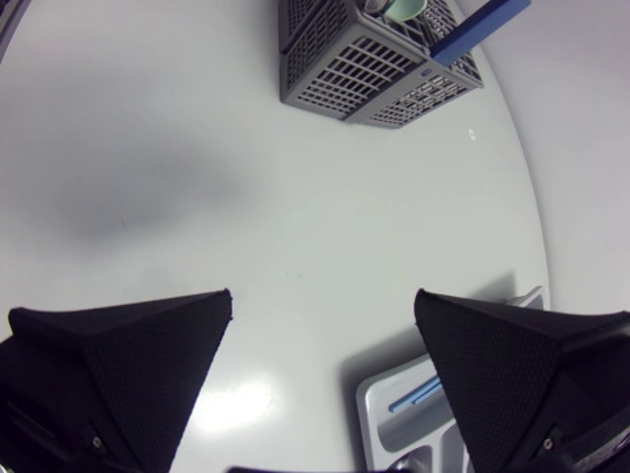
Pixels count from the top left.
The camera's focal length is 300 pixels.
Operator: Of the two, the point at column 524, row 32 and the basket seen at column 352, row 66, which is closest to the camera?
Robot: basket seen at column 352, row 66
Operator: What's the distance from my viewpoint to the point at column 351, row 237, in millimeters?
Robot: 261
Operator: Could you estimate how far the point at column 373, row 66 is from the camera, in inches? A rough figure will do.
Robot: 8
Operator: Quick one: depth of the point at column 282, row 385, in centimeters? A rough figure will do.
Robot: 21
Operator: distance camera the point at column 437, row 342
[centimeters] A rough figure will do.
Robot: 8
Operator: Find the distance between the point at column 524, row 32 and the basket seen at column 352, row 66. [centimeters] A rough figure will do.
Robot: 66
